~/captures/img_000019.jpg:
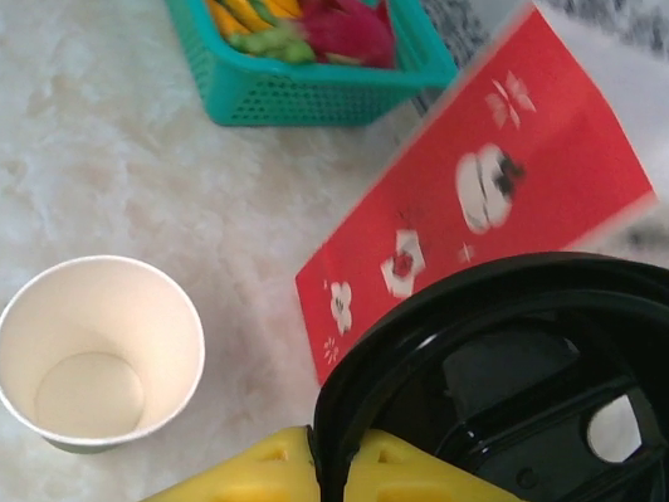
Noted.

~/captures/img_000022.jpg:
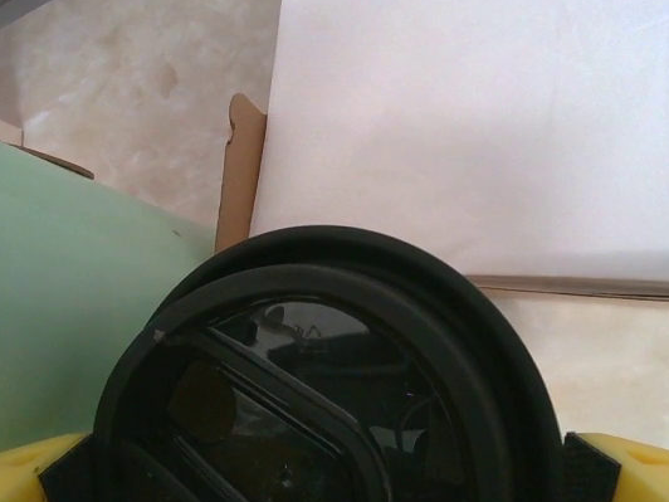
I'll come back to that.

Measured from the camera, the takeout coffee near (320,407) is 3.1 inches away.
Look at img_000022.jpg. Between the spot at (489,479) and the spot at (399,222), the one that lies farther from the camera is the spot at (399,222).
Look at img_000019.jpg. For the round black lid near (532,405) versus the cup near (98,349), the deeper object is the cup.
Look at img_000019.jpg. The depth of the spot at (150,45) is 18.5 inches.
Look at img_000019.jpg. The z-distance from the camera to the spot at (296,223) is 17.6 inches.
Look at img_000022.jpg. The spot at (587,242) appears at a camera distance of 5.8 inches.
